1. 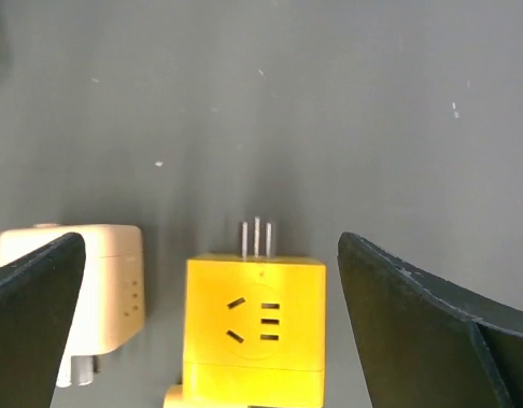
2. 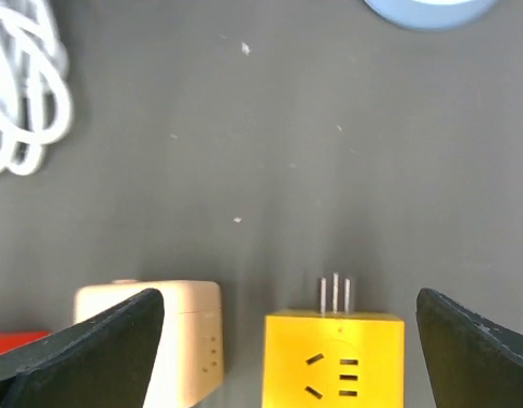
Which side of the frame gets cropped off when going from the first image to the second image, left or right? Right
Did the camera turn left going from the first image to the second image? Yes
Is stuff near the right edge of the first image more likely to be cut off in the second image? Yes
